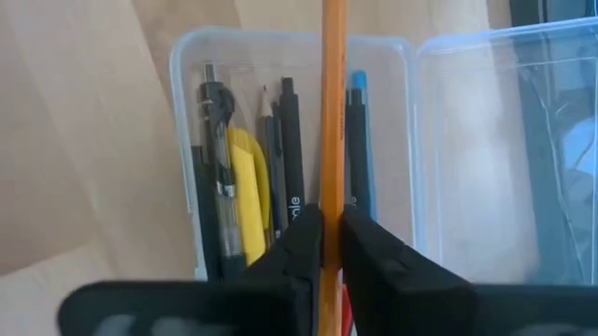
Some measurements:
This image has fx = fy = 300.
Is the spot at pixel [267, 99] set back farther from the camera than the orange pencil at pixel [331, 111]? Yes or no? Yes.
